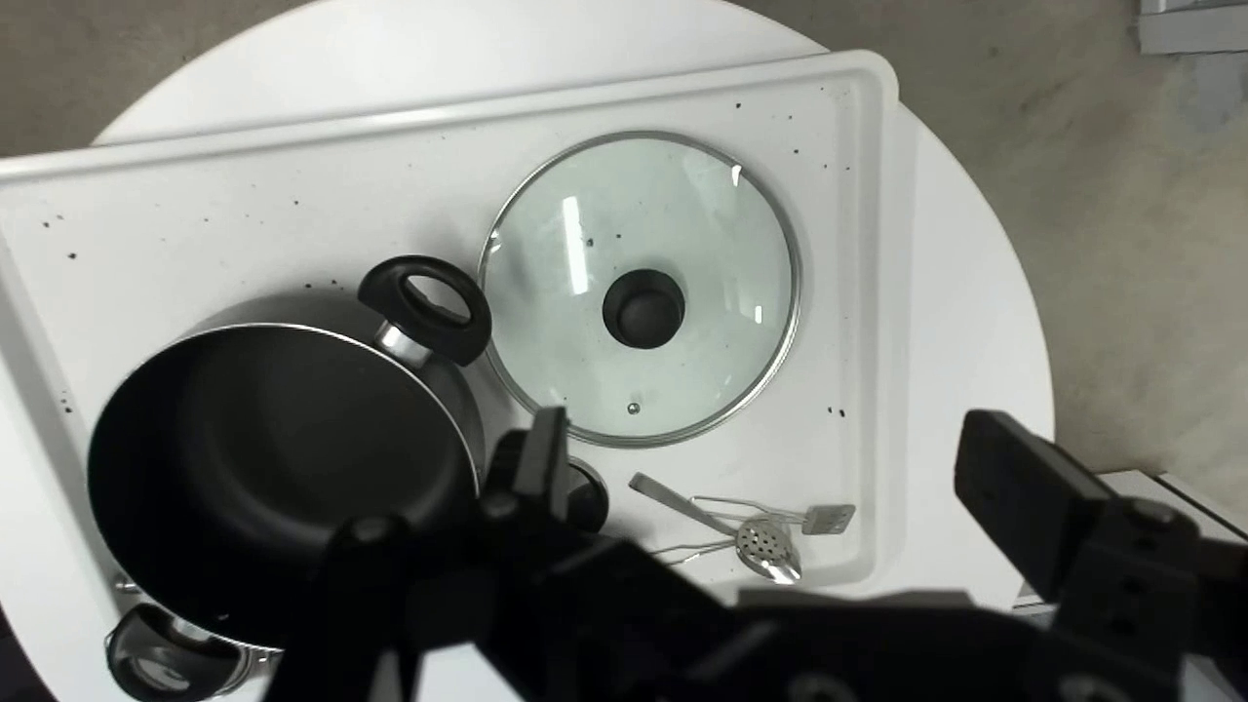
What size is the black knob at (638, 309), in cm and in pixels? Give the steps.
Real size ≈ 6.0 cm
Endpoints: (603, 309), (683, 309)
Size in pixels = 683 - 603 = 80 px
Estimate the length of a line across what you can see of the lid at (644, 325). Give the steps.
Real size ≈ 24.7 cm
Endpoints: (624, 134), (657, 444)
Size in pixels = sqrt((657 - 624)^2 + (444 - 134)^2) = 312 px
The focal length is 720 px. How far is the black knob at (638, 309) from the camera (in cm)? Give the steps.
Distance = focal length * real size / size in pixels = 720 * 6.0 / 80 = 54.0 cm
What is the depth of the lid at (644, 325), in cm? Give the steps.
Distance = focal length * real size / size in pixels = 720 * 24.7 / 312 = 57.0 cm
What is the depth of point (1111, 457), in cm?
155.8
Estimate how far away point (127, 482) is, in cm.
51.5
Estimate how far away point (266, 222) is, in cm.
51.6
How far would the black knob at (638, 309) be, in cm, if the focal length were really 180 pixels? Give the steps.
Distance = focal length * real size / size in pixels = 180 * 6.0 / 80 = 13.5 cm
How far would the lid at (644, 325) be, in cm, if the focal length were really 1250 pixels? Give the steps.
Distance = focal length * real size / size in pixels = 1250 * 24.7 / 312 = 99.0 cm
